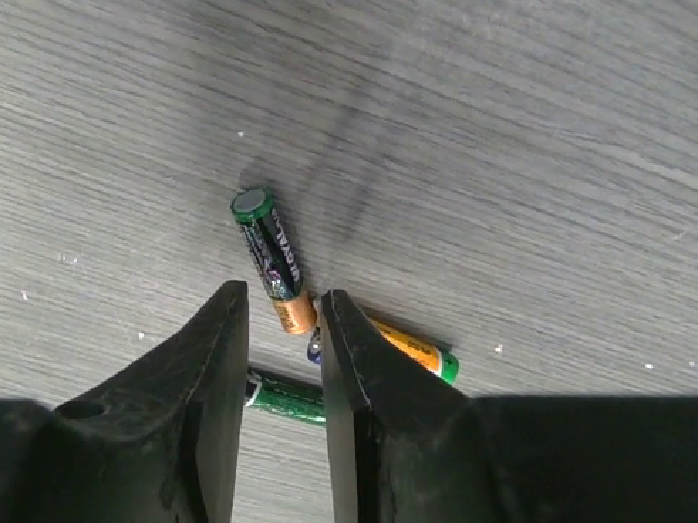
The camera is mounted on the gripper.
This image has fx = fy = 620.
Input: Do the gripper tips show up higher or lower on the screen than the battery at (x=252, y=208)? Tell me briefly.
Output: The gripper tips are lower in the image.
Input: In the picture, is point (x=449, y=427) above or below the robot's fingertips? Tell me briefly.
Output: Point (x=449, y=427) appears below the robot's fingertips in the picture.
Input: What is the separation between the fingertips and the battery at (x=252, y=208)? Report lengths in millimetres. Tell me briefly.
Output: The battery at (x=252, y=208) is located 24 mm from the end effector's fingertips.
